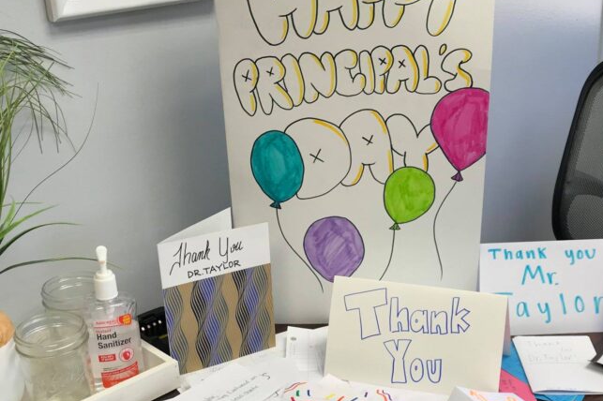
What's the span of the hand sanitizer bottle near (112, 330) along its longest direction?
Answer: 0.5 ft
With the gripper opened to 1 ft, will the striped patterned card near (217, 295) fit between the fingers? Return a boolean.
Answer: true
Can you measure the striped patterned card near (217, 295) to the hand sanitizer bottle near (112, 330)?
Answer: 0.5 ft
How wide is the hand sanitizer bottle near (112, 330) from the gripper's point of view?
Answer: 0.2 ft
